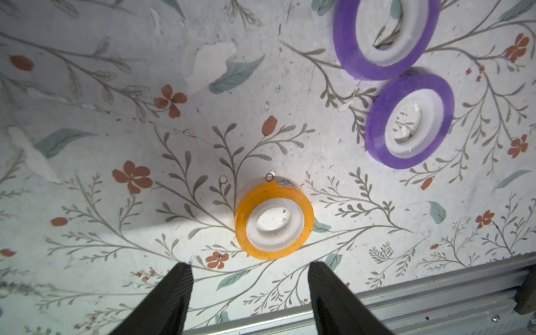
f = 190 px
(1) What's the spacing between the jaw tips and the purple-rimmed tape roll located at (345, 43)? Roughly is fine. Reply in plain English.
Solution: roughly 122 millimetres
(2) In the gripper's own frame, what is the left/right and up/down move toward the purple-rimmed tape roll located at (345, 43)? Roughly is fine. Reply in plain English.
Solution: Move the gripper 49 millimetres to the right and 98 millimetres up.
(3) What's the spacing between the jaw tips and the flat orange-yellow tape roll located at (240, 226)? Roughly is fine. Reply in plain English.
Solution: roughly 35 millimetres
